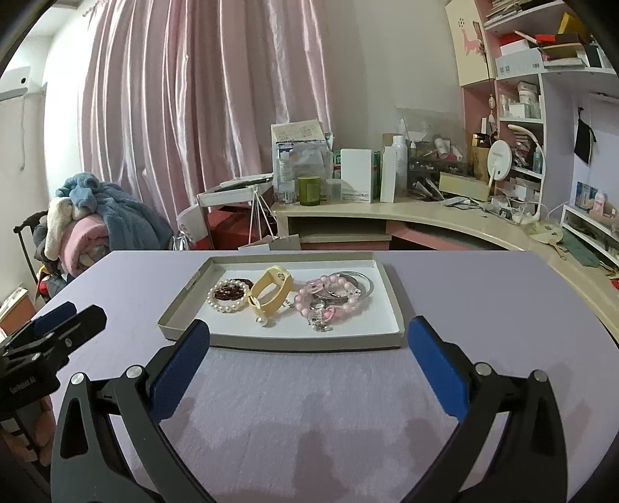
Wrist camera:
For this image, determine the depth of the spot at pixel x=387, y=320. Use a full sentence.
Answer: The spot at pixel x=387, y=320 is at a depth of 28.0 cm.
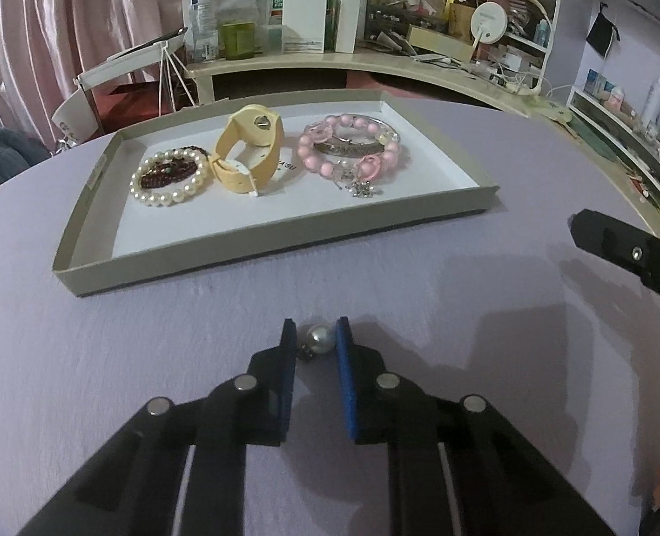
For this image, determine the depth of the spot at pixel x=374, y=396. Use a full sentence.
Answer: The spot at pixel x=374, y=396 is at a depth of 7.7 cm.
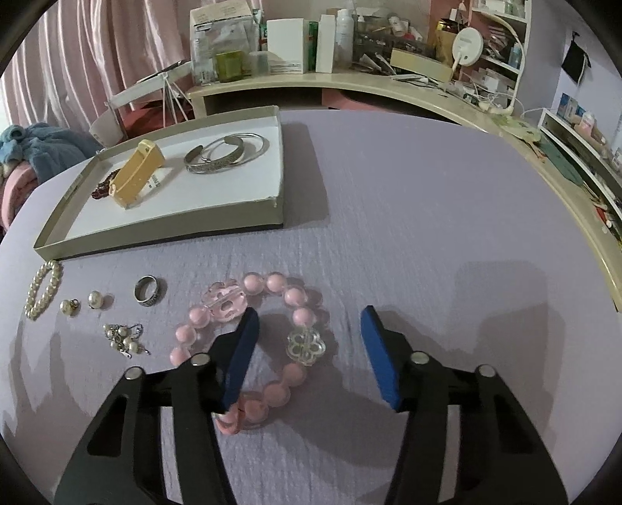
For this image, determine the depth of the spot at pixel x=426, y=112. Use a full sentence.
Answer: The spot at pixel x=426, y=112 is at a depth of 48.1 cm.
